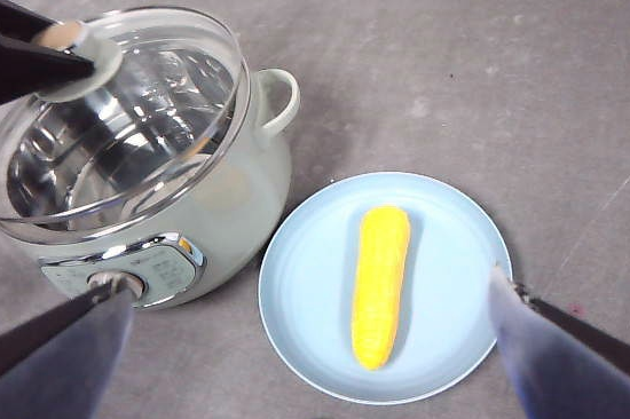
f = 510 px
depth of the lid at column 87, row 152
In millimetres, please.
494
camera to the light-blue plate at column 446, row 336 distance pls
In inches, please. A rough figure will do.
15
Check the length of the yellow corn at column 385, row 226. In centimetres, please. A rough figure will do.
13
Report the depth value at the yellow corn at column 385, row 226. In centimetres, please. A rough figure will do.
42
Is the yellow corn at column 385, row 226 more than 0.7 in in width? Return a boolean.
True
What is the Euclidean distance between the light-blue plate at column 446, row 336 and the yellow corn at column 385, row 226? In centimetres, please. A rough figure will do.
10
